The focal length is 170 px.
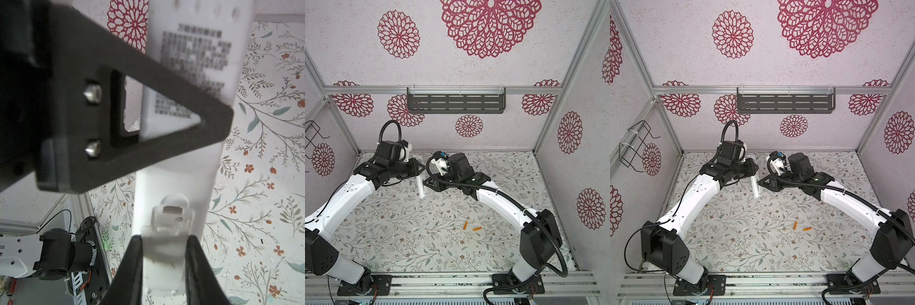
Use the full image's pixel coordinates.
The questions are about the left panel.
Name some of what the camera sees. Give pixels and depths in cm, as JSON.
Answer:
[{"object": "battery cover", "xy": [164, 251], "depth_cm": 10.2}, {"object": "printed label", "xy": [192, 66], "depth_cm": 7.7}]

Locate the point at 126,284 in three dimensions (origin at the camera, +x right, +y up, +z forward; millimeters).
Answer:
(-9, -45, 64)

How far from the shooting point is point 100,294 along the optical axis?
406mm

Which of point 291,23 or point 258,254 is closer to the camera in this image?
point 258,254

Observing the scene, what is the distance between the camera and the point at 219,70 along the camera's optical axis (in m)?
0.077

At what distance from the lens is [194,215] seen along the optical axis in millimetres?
99

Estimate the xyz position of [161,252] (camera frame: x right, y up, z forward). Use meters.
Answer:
(0.006, -0.055, 0.102)

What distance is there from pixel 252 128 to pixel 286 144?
0.225 feet

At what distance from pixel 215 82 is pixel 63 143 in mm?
70

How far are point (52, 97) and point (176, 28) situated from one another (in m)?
0.057

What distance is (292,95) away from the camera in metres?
0.313

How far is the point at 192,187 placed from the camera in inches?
3.78

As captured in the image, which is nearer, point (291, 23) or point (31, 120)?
point (31, 120)

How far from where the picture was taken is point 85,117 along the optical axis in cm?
6.7

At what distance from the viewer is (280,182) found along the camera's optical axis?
0.275m

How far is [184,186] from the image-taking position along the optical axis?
0.314ft

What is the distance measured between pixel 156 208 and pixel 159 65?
0.071 meters
